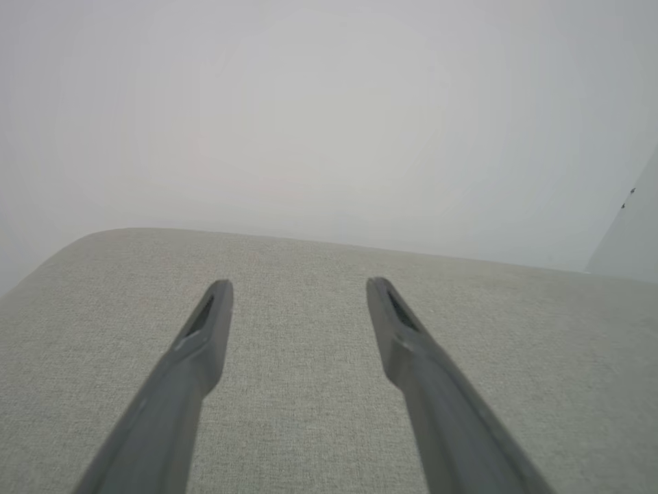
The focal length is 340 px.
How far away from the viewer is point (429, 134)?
0.623 m

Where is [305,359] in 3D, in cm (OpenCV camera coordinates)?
(-2.0, 9.4, 28.5)

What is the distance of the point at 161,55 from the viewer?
505mm

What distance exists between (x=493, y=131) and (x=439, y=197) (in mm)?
151

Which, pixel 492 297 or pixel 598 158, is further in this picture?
pixel 598 158

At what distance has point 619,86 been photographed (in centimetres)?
62.4

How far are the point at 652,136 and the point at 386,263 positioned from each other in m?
0.656

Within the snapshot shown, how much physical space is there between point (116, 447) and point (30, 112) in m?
0.721

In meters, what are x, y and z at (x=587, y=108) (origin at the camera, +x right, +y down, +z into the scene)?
(0.480, -0.259, 0.638)

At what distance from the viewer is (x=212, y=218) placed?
645 mm

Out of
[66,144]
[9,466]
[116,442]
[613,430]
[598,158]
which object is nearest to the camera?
[116,442]

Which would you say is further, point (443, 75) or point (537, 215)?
point (537, 215)

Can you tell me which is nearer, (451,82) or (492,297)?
(492,297)

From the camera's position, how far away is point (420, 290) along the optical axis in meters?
0.408

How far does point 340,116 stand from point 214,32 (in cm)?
24.3

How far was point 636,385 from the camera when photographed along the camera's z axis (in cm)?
32.7

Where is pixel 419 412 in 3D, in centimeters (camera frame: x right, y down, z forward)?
(1.8, 3.3, 7.0)

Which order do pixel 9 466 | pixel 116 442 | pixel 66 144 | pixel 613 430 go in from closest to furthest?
pixel 116 442, pixel 9 466, pixel 613 430, pixel 66 144

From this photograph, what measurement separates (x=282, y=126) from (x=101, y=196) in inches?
14.76

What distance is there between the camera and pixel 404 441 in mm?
239

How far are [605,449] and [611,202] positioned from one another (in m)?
0.672

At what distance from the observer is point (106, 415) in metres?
0.218

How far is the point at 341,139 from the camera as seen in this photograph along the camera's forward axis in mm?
607
